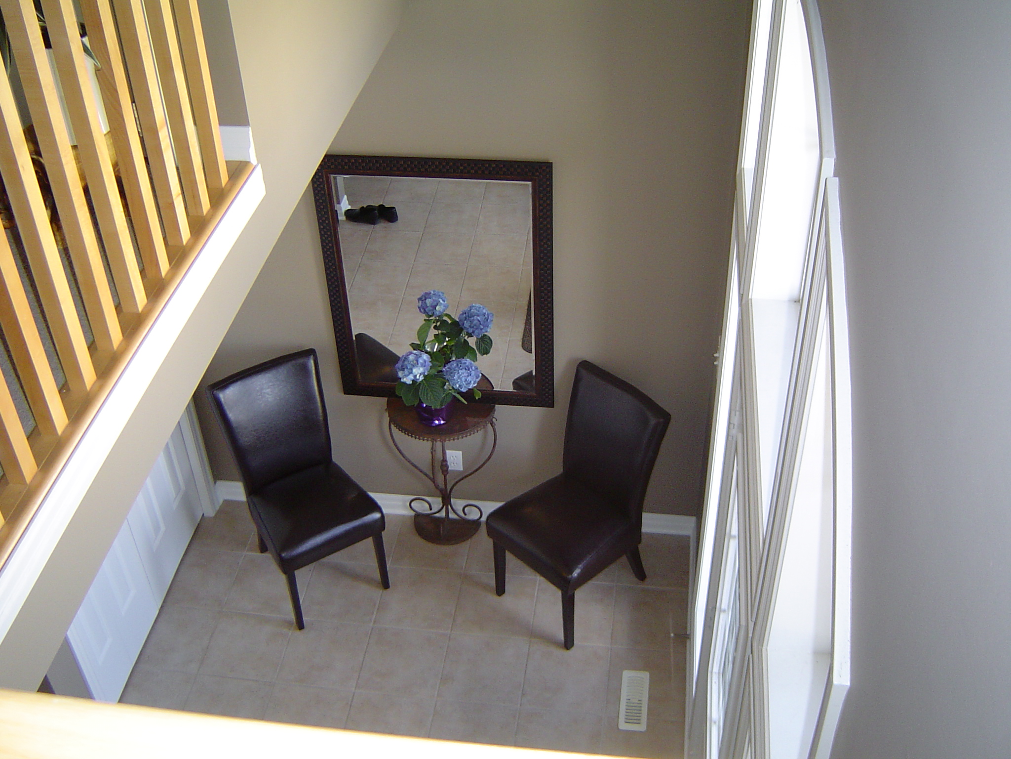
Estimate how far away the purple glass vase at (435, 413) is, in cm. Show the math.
Opposite edges: (413, 407), (452, 406)
Actual size ≈ 16.2 cm
Size in pixels = √((452 − 413)² + (407 − 406)²) = 39 px
Focal length ≈ 880 px
Distance = focal length × actual size / size in pixels = 880 × 16.2 / 39 = 365.5 cm
